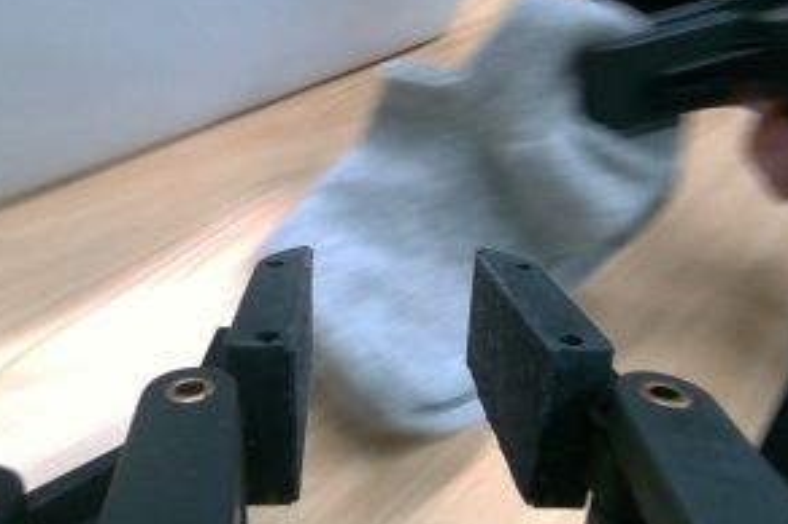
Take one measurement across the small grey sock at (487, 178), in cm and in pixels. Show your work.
True size ≈ 12.7 cm
Edges: (318, 381), (627, 12)
Apparent size = √((627 - 318)² + (381 - 12)²) = 481 px
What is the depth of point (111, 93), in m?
0.165
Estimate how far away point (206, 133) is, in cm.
21.0
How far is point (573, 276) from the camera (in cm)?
17.6
